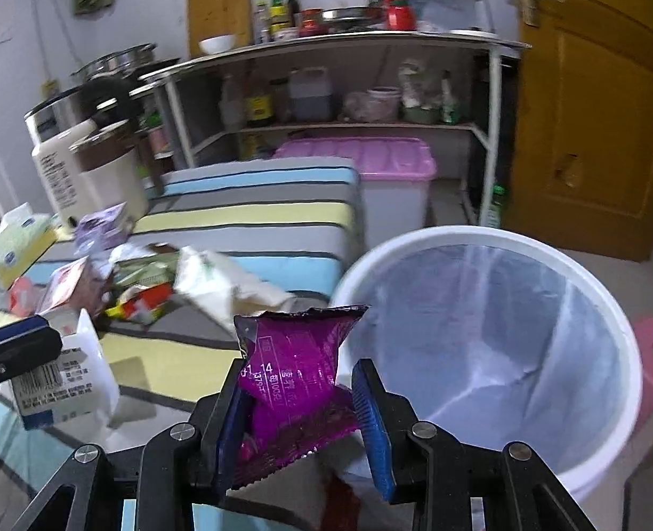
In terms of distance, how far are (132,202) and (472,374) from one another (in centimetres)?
48.0

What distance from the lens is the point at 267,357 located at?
100 mm

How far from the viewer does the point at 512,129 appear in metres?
0.939

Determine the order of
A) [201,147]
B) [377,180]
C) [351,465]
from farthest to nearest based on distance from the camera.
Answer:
1. [201,147]
2. [377,180]
3. [351,465]

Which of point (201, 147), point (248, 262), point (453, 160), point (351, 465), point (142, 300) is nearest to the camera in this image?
point (351, 465)

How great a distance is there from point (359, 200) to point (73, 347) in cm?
36.6

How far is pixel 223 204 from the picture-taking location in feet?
1.284

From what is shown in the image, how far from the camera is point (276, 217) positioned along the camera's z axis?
347mm

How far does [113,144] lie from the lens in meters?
0.330

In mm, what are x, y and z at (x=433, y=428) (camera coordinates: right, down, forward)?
(29, 43, 77)

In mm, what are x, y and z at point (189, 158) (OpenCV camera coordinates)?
(-482, -391, 1060)

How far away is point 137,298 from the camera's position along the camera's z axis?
0.722 ft

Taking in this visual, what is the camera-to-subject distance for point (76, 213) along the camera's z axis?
0.391 m

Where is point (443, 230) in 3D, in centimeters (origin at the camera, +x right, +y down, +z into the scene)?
(10.9, -3.3, 29.1)

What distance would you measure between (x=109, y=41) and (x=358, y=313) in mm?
1945

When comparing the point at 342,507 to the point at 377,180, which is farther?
the point at 377,180

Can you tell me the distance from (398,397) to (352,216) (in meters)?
0.280

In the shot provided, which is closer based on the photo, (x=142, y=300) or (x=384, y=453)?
(x=384, y=453)

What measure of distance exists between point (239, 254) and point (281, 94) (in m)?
1.108

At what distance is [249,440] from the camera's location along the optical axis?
0.094 meters

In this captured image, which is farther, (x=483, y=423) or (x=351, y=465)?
(x=483, y=423)

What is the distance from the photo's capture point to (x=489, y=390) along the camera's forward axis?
322mm

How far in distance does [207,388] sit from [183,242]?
0.634ft
